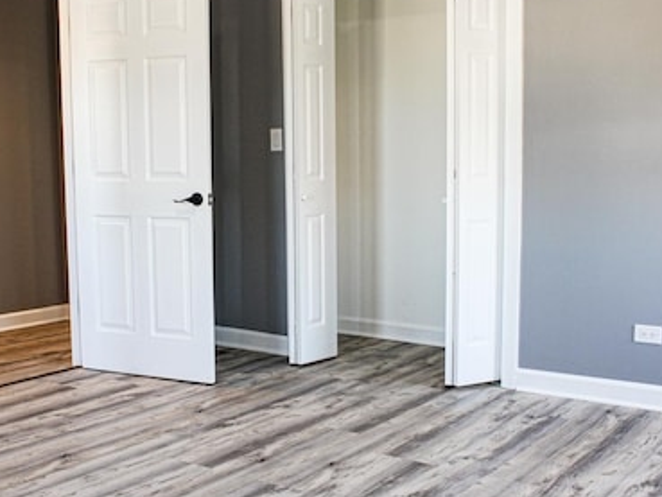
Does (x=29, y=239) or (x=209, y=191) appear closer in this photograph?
(x=209, y=191)

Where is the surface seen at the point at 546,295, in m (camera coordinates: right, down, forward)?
(1.10, 0.24, 4.96)

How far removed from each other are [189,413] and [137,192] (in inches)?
53.7

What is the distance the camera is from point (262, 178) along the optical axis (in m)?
6.04

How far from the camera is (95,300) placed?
18.2 feet

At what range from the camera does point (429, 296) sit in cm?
636

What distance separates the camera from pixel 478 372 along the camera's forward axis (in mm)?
5146

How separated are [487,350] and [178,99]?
2117 millimetres

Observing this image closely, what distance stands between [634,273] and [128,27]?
294cm

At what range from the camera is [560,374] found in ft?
16.2

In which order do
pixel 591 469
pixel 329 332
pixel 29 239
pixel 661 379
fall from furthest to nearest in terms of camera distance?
pixel 29 239 → pixel 329 332 → pixel 661 379 → pixel 591 469

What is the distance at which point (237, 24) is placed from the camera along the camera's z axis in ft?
19.9

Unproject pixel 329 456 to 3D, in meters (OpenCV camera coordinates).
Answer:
(-0.01, 0.86, 3.98)

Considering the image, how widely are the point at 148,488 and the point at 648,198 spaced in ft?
8.80

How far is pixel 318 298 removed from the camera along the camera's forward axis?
5734 mm

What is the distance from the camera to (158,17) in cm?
519

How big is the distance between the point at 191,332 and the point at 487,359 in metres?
1.60

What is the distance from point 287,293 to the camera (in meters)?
5.76

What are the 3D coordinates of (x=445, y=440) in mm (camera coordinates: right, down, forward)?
(502, 839, 4201)

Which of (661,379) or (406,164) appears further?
(406,164)

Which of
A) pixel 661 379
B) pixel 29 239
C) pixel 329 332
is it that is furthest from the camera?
pixel 29 239

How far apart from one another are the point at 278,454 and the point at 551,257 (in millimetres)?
1819
